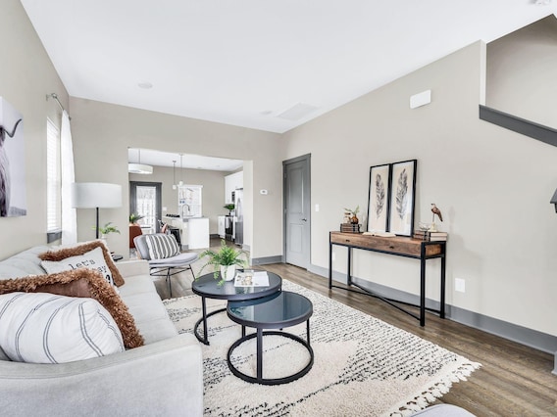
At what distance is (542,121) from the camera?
2569 millimetres

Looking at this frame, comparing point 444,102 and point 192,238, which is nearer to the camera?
point 444,102

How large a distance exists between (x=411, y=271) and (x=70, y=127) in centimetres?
481

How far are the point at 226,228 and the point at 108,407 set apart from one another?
869cm

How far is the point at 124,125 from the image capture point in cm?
420

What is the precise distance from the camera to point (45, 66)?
271 cm

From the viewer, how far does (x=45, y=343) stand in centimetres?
92

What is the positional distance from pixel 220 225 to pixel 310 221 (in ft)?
19.2

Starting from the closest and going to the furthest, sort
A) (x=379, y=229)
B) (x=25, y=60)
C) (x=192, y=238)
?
(x=25, y=60), (x=379, y=229), (x=192, y=238)

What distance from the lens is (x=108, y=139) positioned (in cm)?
408

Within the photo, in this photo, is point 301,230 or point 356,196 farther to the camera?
point 301,230

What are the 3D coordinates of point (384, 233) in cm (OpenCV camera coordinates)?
(128, 30, 331)

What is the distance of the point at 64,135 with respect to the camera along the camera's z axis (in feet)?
10.7

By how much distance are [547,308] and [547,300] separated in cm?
7

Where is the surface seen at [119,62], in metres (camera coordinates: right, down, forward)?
(-1.75, -1.61, 2.97)

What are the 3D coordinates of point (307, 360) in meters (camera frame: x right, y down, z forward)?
(0.21, 1.13, 2.03)

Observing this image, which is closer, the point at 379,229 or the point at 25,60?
the point at 25,60

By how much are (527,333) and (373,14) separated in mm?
2974

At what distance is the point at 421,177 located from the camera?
3149 millimetres

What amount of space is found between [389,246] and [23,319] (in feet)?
9.77

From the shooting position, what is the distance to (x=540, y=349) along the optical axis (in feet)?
7.40

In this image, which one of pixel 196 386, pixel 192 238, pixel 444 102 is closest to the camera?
pixel 196 386

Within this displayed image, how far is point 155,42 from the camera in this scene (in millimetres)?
2631
